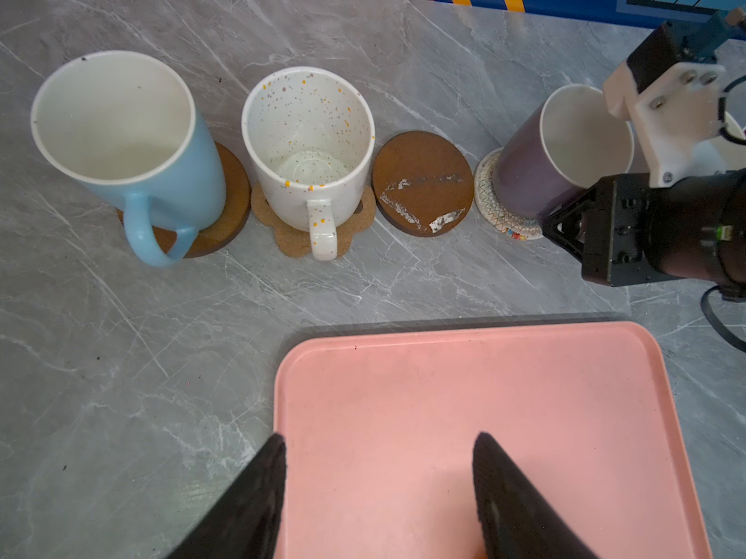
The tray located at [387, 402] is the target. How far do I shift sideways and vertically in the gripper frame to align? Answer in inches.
0.3 right; 5.1 down
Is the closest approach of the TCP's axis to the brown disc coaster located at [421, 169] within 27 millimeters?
no
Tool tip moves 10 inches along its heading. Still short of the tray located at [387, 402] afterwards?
no
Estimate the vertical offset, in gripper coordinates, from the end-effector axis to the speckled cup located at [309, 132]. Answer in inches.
2.6 up
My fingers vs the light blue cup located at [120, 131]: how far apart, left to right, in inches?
7.2 left
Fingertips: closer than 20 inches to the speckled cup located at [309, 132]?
yes
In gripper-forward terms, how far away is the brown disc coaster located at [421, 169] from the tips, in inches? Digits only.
10.9
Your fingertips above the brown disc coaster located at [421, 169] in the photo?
no
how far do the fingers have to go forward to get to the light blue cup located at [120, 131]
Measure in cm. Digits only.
18.4
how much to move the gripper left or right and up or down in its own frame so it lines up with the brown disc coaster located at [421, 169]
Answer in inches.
1.8 right; 1.3 up
